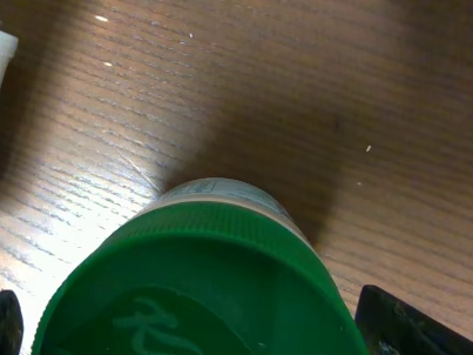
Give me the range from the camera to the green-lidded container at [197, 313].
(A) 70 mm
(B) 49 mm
A
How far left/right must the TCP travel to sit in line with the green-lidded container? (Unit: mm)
3 mm right
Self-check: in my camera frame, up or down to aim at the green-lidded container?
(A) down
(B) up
B
